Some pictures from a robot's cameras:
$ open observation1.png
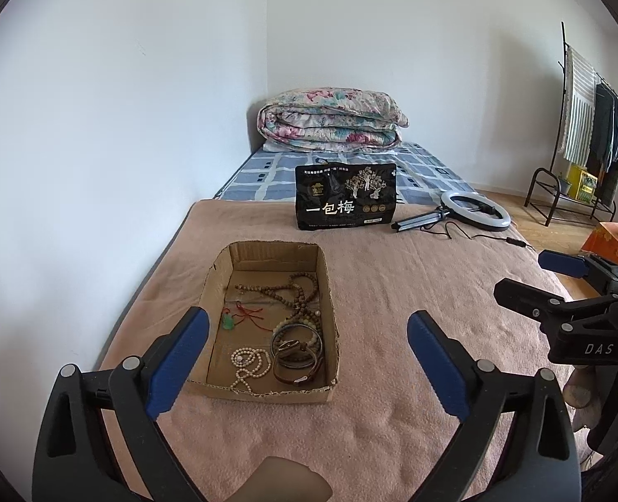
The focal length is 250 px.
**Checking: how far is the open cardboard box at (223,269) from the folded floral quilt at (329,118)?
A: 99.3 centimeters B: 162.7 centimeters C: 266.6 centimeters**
A

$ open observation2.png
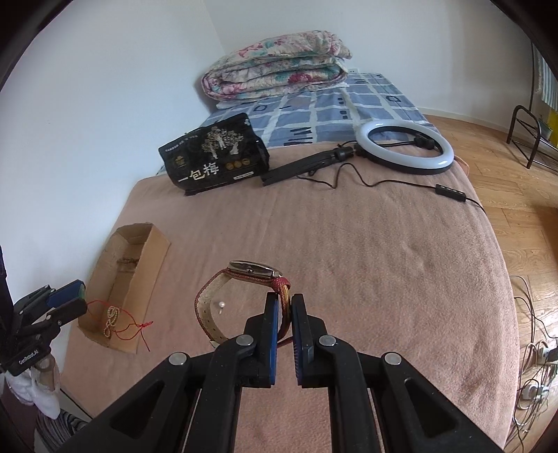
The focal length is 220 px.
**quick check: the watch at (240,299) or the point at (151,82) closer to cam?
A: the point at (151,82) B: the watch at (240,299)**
B

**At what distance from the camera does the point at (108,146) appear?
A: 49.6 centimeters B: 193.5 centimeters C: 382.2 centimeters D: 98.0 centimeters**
A

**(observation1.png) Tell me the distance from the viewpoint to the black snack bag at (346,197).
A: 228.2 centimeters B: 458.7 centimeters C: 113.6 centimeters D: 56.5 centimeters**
D

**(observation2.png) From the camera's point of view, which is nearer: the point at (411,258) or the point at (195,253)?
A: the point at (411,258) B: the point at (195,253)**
A

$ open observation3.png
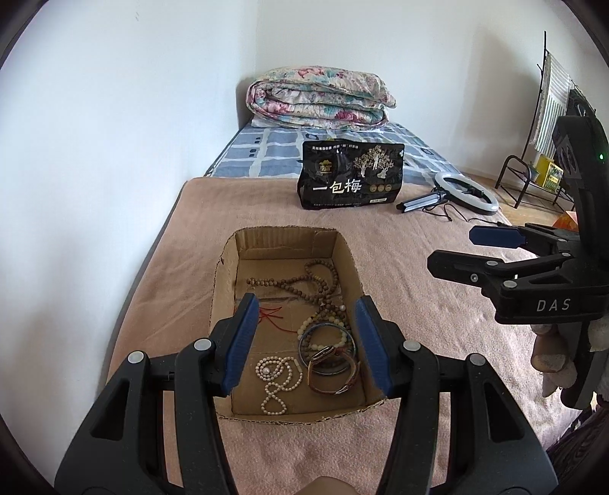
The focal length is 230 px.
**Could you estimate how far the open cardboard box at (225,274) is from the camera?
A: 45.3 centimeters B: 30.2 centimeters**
B

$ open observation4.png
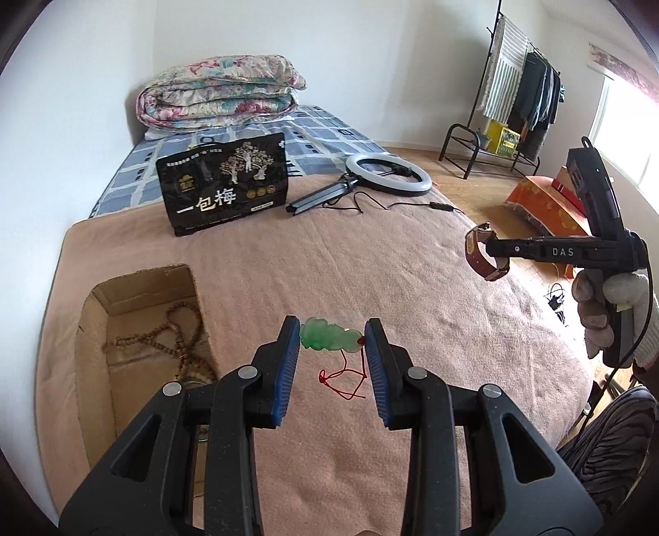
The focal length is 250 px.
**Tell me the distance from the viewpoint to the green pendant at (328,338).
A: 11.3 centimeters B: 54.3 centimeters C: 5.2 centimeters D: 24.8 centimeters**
A

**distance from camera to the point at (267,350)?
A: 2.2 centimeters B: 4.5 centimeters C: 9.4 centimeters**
C

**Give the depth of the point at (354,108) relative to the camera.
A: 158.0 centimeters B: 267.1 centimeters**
A

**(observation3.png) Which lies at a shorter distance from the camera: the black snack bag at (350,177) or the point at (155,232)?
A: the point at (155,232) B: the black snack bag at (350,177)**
A

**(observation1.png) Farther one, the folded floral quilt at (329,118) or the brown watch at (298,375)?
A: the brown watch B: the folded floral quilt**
B

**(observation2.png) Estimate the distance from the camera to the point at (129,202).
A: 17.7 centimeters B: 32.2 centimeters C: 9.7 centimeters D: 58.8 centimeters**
D

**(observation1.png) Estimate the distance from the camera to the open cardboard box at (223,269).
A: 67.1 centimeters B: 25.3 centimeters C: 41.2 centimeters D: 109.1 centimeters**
C

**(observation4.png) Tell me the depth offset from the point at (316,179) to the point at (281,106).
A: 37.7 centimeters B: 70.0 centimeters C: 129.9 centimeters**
A

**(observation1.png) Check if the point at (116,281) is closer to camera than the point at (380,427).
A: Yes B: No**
B

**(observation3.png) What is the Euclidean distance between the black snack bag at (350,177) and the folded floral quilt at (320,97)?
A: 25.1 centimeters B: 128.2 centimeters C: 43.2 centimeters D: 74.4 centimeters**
D

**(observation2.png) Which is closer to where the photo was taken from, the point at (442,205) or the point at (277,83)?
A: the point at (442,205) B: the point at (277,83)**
A

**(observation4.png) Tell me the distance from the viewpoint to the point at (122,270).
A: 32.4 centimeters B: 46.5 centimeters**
A

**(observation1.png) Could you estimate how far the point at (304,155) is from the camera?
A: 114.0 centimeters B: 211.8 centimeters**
A

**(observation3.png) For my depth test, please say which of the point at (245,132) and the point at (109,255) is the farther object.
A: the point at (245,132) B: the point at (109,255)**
A

